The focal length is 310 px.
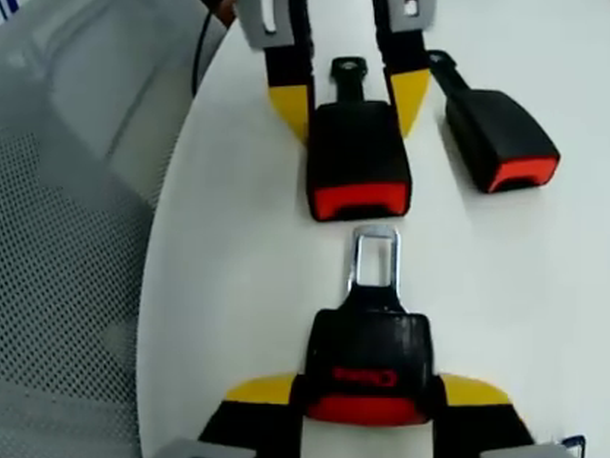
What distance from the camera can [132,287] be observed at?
0.610 ft

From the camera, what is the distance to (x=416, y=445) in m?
0.099

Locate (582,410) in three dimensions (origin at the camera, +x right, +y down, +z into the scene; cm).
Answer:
(12.9, 8.8, 8.2)

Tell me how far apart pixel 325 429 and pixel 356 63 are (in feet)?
0.805

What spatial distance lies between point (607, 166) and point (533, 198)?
9.4 cm

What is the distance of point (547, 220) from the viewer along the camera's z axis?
13.4 centimetres

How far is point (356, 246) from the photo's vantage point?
0.469 ft

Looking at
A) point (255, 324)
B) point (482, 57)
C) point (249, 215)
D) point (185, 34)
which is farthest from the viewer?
point (185, 34)

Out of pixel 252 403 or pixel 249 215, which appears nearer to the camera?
pixel 252 403

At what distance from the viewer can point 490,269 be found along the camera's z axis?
12.9cm

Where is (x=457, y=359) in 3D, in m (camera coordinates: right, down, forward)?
(0.064, 0.057, 0.113)

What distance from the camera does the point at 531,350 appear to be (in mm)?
106

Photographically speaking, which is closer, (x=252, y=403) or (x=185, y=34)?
(x=252, y=403)

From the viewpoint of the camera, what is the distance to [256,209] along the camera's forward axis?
0.171m

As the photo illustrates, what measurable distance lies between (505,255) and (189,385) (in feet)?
0.558

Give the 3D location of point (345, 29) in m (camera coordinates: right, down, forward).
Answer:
(0.034, -0.204, 0.267)

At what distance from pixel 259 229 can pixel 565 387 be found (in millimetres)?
177

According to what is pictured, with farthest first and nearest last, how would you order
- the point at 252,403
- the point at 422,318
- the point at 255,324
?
the point at 255,324 > the point at 422,318 > the point at 252,403

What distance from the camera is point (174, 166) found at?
204 mm

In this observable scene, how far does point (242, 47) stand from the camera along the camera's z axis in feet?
0.918

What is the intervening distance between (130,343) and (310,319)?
122 mm

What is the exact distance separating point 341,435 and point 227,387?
0.183ft

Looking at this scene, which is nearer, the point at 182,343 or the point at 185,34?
the point at 182,343
